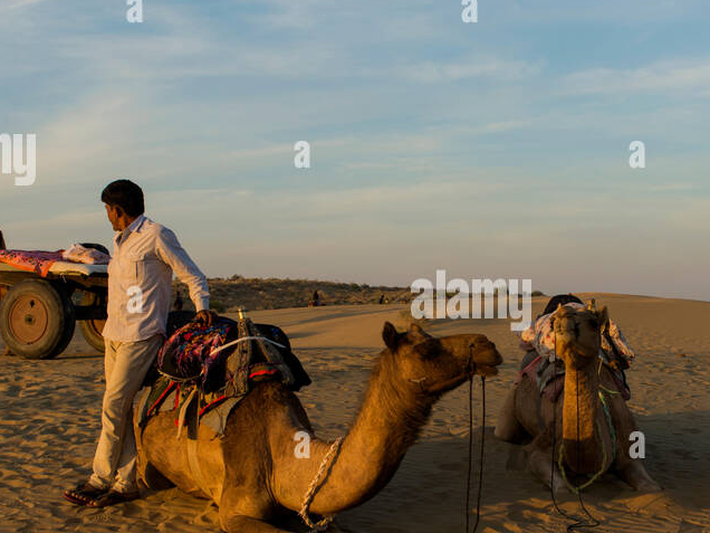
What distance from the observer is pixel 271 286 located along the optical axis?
45857mm

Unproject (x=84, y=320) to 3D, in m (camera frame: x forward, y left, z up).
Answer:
(15.48, 4.40, -0.92)

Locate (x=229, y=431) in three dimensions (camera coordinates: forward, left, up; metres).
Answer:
(6.52, 0.89, -1.19)

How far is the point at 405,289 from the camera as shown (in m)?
48.1

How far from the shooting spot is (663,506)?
7265 mm

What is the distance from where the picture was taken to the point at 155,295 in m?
7.27

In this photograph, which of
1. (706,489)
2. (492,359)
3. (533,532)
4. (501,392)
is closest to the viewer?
(492,359)

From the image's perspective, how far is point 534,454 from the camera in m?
8.29

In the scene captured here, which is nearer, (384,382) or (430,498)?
(384,382)

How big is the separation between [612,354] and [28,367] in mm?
9629

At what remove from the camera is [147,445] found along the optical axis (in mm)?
7353

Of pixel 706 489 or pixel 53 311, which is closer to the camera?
pixel 706 489

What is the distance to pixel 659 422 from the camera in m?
10.9

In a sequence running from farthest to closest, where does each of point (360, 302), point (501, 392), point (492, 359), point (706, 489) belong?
point (360, 302), point (501, 392), point (706, 489), point (492, 359)

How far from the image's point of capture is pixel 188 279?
23.1 ft

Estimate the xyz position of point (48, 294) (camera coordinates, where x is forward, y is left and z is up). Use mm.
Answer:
(14761, 4714, -479)

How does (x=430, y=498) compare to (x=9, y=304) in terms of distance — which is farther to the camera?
(x=9, y=304)

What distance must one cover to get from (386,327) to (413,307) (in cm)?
1829

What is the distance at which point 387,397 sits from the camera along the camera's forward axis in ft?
18.0

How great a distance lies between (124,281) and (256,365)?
1298 mm

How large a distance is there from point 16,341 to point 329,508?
10.7 metres

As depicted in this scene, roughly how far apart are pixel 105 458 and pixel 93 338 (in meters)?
8.70

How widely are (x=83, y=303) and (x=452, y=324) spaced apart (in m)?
13.7
